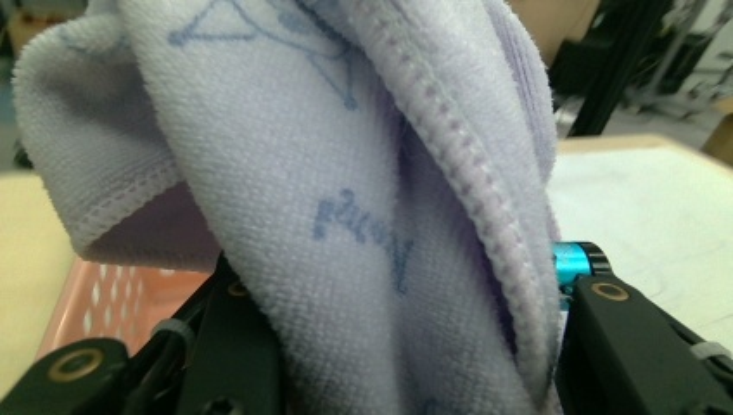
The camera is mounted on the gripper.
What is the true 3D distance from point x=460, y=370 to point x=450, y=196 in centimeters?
3 centimeters
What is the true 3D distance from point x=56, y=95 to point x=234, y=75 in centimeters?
4 centimeters
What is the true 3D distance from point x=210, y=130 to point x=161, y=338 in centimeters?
4 centimeters
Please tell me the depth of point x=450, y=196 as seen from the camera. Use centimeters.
7 centimeters
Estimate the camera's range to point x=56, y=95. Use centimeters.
7 centimeters
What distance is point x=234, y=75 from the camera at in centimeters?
6 centimeters
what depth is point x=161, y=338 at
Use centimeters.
7 centimeters
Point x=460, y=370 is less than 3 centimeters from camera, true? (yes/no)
no
